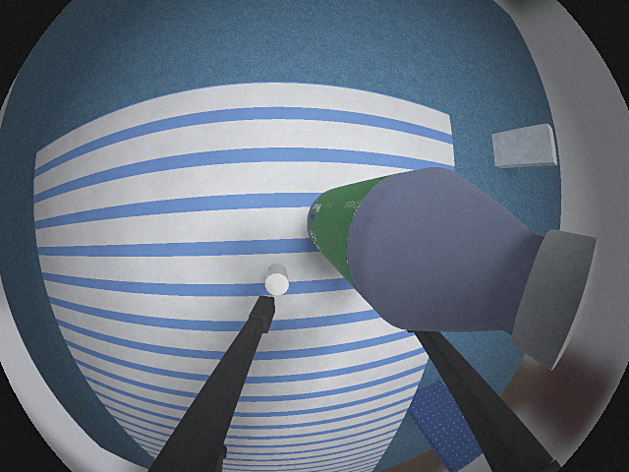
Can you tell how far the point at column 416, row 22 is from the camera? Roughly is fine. 94 cm.
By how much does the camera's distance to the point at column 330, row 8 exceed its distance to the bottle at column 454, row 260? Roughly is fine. 80 cm.
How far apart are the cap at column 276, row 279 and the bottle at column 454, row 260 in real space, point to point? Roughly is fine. 14 cm.
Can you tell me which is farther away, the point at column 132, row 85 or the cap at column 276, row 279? The point at column 132, row 85.
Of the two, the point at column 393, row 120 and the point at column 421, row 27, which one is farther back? The point at column 421, row 27.
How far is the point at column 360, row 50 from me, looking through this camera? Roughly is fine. 94 cm.
